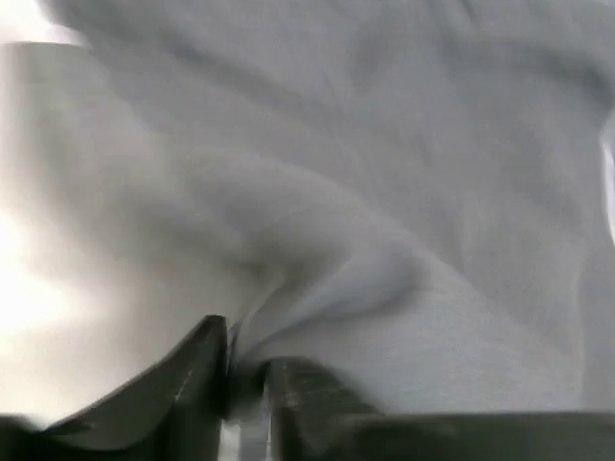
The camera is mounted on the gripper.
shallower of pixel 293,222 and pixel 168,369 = pixel 168,369
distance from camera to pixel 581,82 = 12.5 in
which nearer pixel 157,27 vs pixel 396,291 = pixel 157,27
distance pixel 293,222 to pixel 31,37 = 5.2 in
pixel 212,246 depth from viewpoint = 9.4 in
